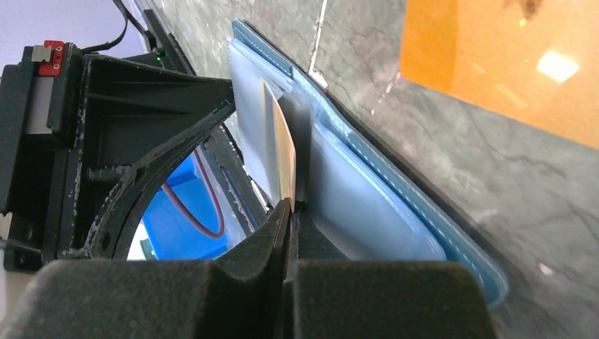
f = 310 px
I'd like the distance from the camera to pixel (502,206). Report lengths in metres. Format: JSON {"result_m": 0.069}
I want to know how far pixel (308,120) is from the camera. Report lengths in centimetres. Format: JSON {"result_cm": 12.3}
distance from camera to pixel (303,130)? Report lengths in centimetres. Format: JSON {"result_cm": 12.8}
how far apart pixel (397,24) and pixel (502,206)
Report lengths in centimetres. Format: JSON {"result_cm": 5.0}
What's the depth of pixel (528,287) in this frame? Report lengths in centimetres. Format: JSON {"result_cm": 7.0}
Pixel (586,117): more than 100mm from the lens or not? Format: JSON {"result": false}
